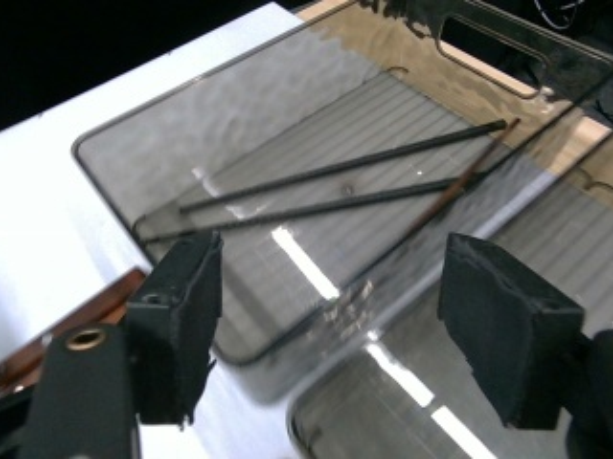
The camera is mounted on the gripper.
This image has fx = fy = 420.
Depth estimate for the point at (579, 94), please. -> The point at (579, 94) sits about 9.9 inches away.
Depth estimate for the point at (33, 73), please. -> The point at (33, 73) sits about 19.2 inches away.
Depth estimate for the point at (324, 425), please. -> The point at (324, 425) sits about 7.9 inches away.
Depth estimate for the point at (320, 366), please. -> The point at (320, 366) sits about 8.5 inches away.
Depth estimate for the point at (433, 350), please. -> The point at (433, 350) sits about 8.7 inches away.
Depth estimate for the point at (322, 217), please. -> The point at (322, 217) sits about 10.6 inches away.
